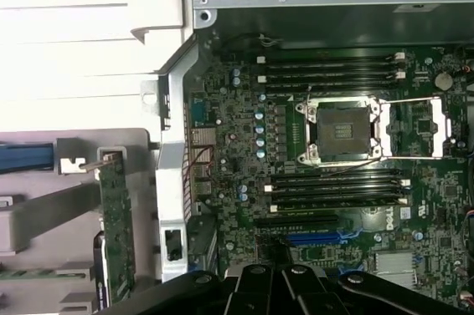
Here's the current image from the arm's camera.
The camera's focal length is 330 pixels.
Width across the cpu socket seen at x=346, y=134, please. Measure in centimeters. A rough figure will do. Roughly 7 cm.
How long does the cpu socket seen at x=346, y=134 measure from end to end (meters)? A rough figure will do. close to 0.14 m
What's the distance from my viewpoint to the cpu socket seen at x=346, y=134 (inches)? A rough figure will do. Looks like 14 in.
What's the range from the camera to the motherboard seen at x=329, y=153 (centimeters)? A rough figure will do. Around 36 cm.
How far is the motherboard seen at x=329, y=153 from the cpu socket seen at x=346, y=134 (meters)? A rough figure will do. It's about 0.03 m.
